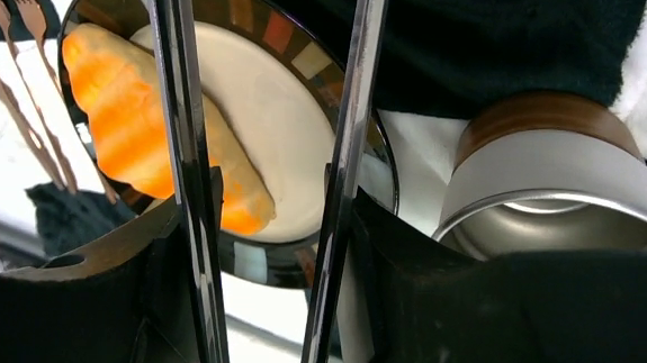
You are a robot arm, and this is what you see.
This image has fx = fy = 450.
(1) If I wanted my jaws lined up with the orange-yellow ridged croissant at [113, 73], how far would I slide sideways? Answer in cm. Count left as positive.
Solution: +8.7
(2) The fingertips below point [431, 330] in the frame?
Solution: no
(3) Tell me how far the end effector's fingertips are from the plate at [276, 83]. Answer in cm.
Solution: 8.4
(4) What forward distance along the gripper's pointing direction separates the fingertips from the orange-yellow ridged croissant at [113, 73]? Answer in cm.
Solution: 8.7
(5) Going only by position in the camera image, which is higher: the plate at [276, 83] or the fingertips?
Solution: the plate at [276, 83]
